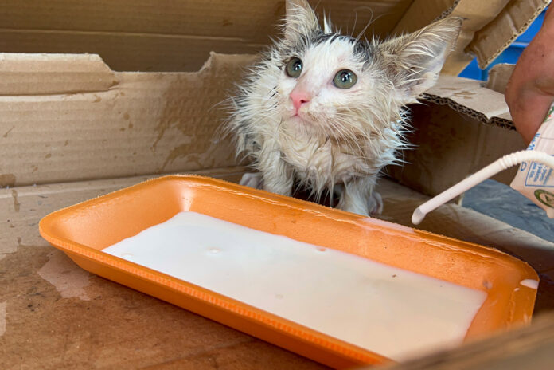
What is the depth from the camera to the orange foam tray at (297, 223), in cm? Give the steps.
Edges: (49, 213), (511, 326)
Physical size across the line of sight ≈ 25.9 cm
Size in pixels = √((511 − 49)² + (326 − 213)²) = 476 px
Focal length ≈ 670 px
Depth = focal length × physical size / size in pixels = 670 × 25.9 / 476 = 36.5 cm
